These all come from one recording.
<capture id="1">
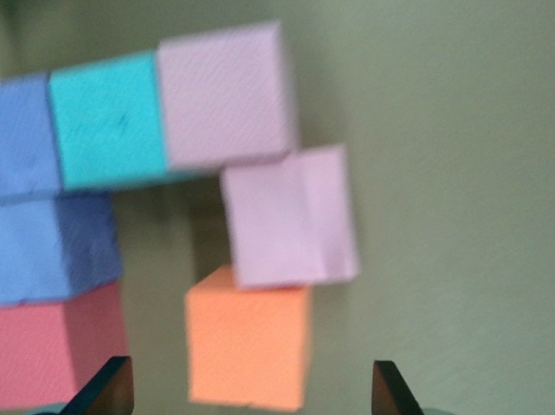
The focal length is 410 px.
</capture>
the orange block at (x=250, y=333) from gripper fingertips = 35 millimeters
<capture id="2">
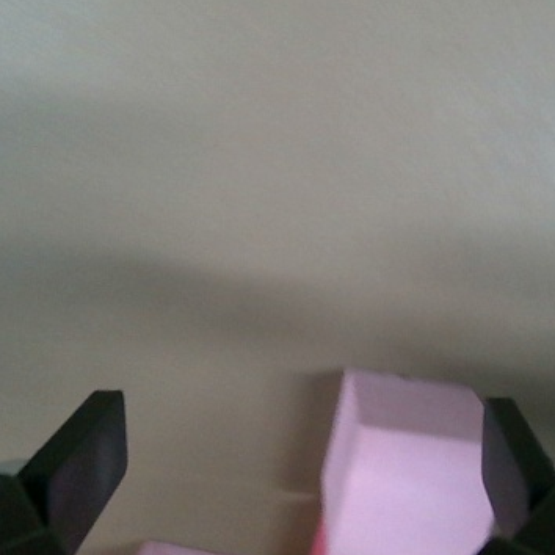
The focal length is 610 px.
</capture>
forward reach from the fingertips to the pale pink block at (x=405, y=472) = 63 millimeters
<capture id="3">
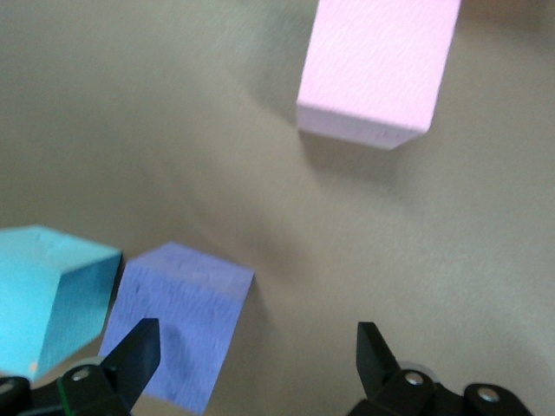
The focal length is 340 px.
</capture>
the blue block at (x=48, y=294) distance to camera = 163 millimeters
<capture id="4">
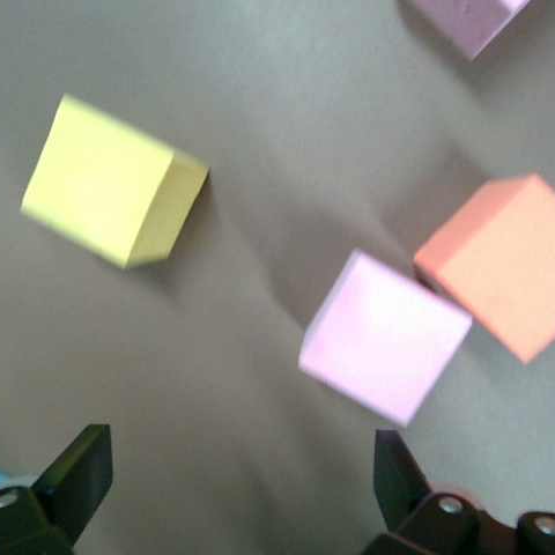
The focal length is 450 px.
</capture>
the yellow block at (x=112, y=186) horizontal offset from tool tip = Left by 68 millimeters
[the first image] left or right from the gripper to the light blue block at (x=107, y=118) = Left
